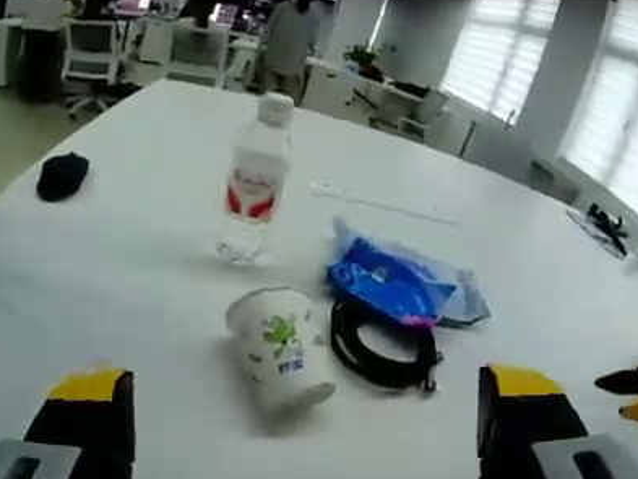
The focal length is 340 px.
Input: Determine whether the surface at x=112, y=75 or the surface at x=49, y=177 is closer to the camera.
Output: the surface at x=49, y=177
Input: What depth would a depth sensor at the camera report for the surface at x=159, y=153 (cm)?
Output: 52.0cm
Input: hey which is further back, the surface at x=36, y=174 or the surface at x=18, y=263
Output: the surface at x=36, y=174
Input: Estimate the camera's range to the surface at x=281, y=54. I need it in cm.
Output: 250.8cm
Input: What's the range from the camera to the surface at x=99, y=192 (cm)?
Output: 38.0cm
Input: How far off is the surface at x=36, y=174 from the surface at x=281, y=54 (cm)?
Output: 258.2cm
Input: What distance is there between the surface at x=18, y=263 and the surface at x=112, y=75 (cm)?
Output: 259.7cm
